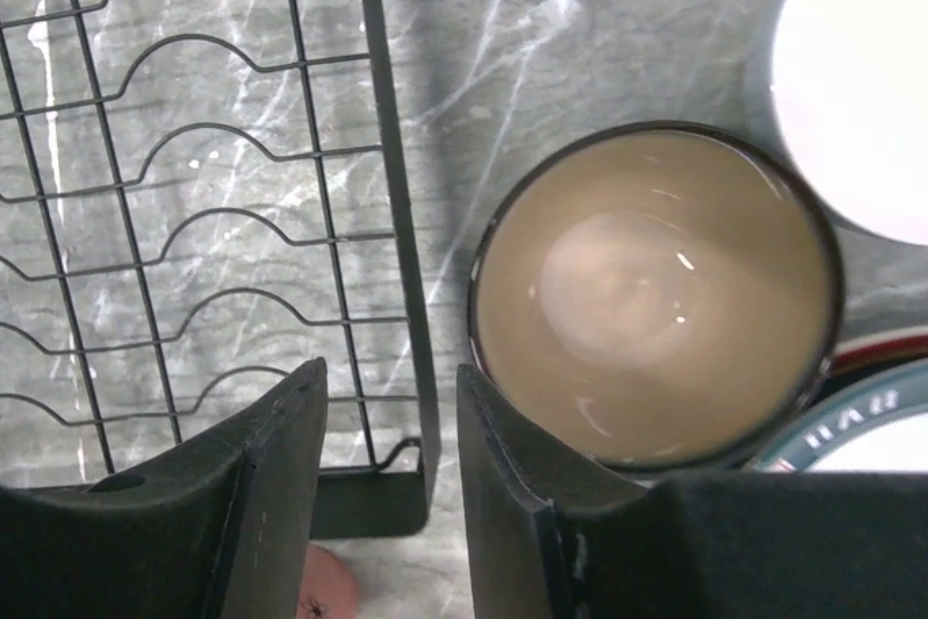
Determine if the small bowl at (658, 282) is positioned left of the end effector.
No.
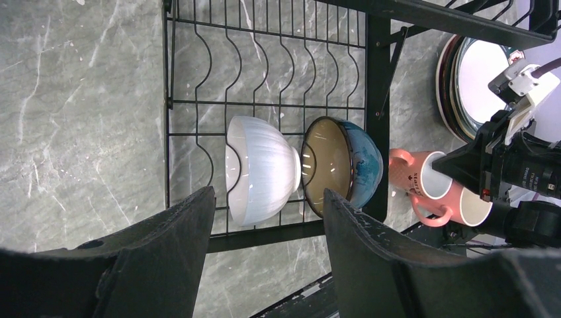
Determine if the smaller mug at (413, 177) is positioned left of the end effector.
No.
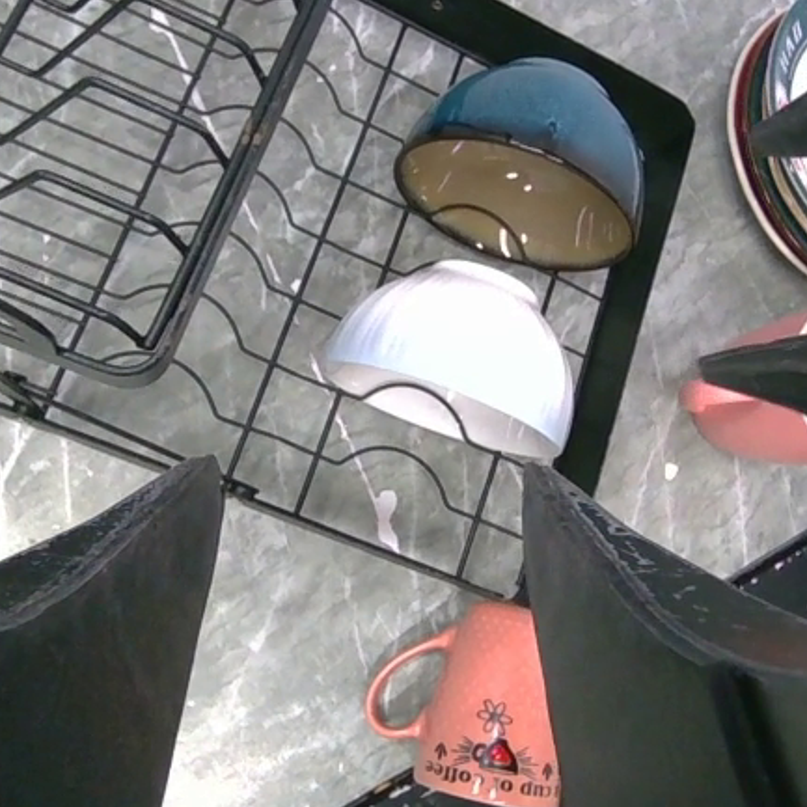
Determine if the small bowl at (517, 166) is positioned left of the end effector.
No.
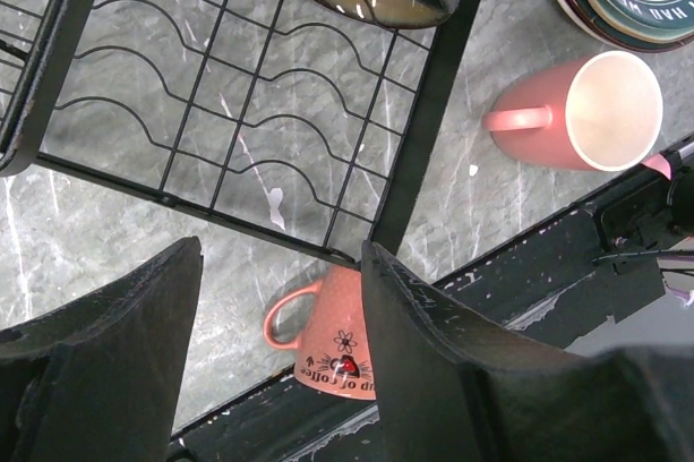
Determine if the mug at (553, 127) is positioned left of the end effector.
No.
